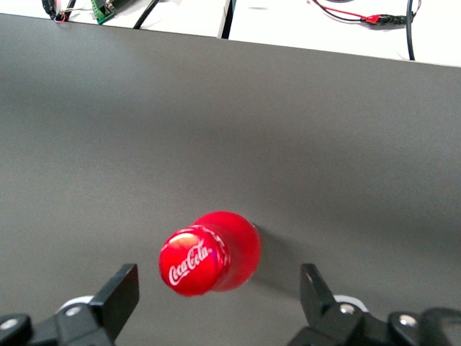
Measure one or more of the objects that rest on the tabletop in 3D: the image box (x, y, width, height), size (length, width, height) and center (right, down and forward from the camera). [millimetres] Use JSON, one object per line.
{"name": "red Coca-Cola bottle", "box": [159, 211, 102, 85], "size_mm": [44, 40, 183], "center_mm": [0, 51, 198]}

